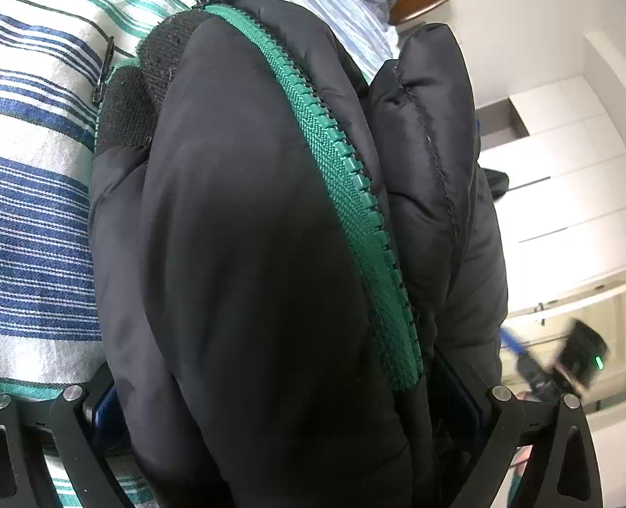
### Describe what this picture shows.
A black puffer jacket with a green zipper lies bunched up on a blue, white and green striped cloth between the gripper's jaws, with white cabinets and another dark device in the background.

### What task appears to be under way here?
Handling or folding a jacket

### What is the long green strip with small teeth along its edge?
It is a zipper.

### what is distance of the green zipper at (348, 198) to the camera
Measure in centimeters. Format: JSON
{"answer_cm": 6.5}

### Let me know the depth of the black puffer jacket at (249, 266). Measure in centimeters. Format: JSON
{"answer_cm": 5.7}

